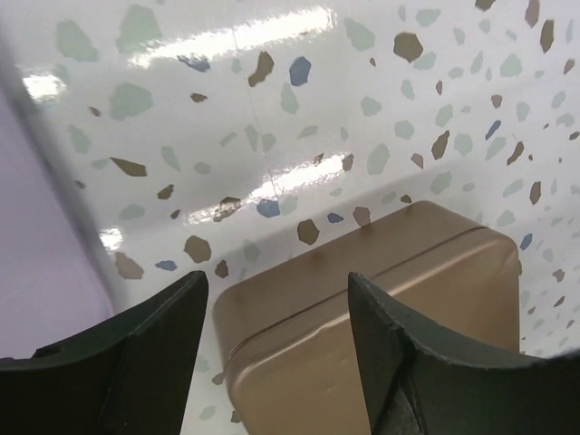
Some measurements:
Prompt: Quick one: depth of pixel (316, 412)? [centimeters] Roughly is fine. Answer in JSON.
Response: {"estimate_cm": 20}

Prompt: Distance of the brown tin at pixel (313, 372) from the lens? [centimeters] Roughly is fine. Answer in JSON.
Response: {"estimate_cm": 18}

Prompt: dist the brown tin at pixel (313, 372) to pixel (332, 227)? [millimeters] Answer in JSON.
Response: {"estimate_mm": 94}

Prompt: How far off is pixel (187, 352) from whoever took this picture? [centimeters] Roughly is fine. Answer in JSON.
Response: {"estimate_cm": 12}

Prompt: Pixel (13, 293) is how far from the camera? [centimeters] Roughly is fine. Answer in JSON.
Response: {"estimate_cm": 19}

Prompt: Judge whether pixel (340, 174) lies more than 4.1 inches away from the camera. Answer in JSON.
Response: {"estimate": true}

